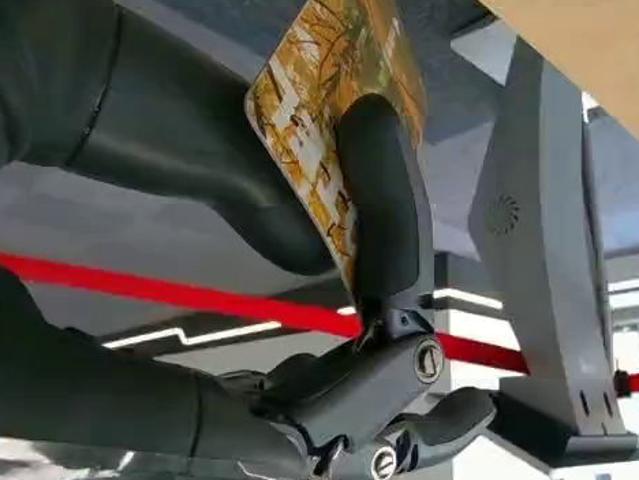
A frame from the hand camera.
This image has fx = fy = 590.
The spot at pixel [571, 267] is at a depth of 1.2 metres.
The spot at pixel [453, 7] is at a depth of 1.4 metres.
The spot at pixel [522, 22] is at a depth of 0.3 metres.
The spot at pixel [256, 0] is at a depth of 1.5 metres.
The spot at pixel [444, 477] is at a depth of 2.9 metres.
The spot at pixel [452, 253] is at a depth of 3.3 metres.
